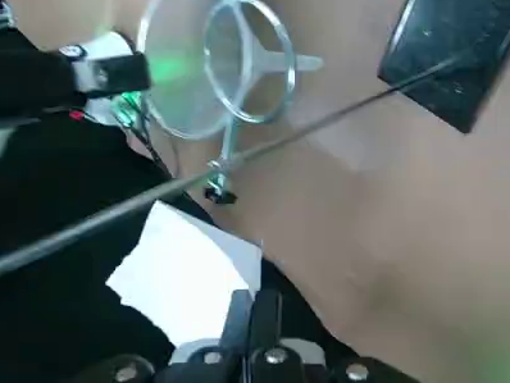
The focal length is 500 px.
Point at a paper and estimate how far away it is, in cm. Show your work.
Location: (180, 277)
Edges: (157, 325), (217, 229)
Apparent size = √((217 - 157)² + (325 - 229)²) = 113 px
Actual size ≈ 3.9 cm
Distance = focal length × actual size / apparent size = 500 × 3.9 / 113 = 17.3 cm
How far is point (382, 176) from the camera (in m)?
0.688
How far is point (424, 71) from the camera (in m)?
0.573
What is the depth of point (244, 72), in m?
0.320
